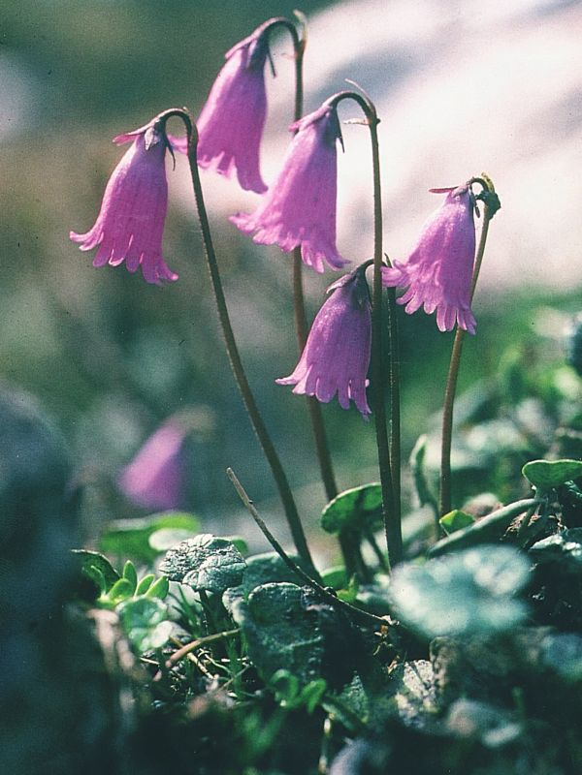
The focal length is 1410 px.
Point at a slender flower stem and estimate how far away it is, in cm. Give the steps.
Location: (296, 279)
Endpoints: (296, 12), (327, 496)
Size in the image = sqrt((327 - 296)^2 + (496 - 12)^2) = 485 px
Real size ≈ 4.6 cm
Distance from the camera = focal length * real size / size in the image = 1410 * 4.6 / 485 = 13.4 cm
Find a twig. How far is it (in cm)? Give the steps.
Location: (292, 563)
Endpoints: (226, 470), (377, 625)
Size in the image = sqrt((377 - 226)^2 + (625 - 470)^2) = 216 px
Real size ≈ 1.8 cm
Distance from the camera = focal length * real size / size in the image = 1410 * 1.8 / 216 = 11.8 cm
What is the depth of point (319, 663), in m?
0.112
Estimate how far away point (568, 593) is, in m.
0.112
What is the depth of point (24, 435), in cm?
10.7
